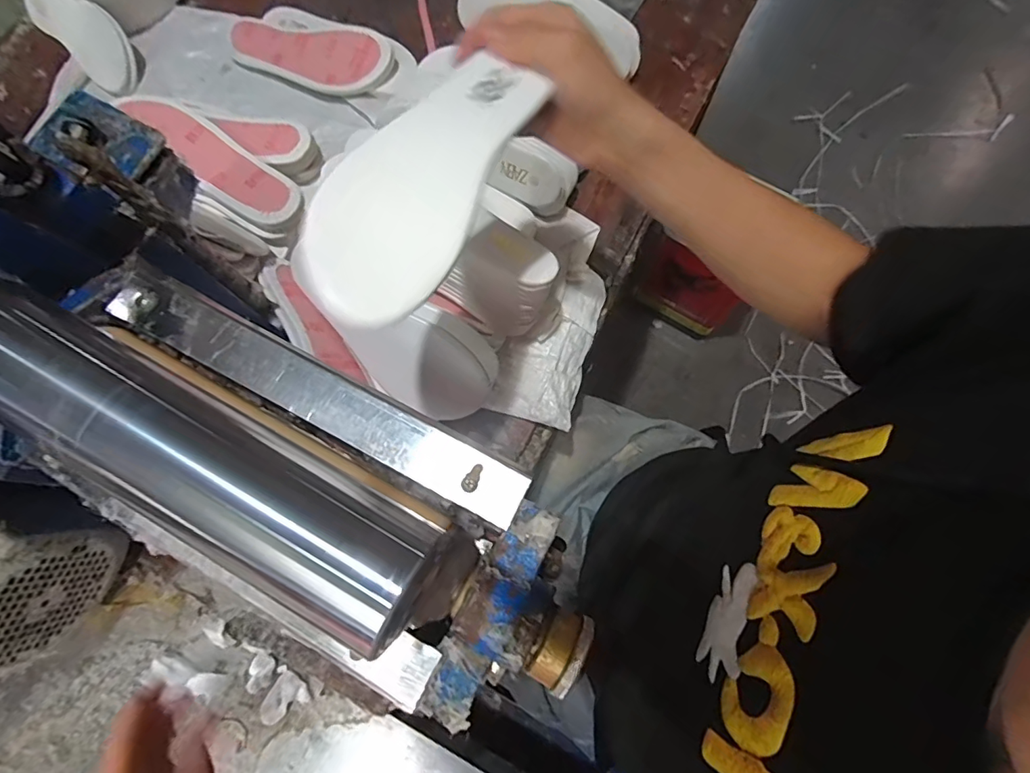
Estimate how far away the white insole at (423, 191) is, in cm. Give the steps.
Opposite edges: (486, 52), (332, 318)
Real size ≈ 18.2 cm
Size in the image = sqrt((486 - 332)^2 + (318 - 52)^2) = 307 px
Focal length ≈ 500 px
Distance = focal length * real size / size in the image = 500 * 18.2 / 307 = 29.6 cm
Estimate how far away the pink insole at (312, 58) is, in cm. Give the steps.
Opposite edges: (234, 53), (394, 65)
Real size ≈ 20.5 cm
Size in the image = sqrt((394 - 234)^2 + (65 - 53)^2) = 160 px
Distance = focal length * real size / size in the image = 500 * 20.5 / 160 = 64.1 cm
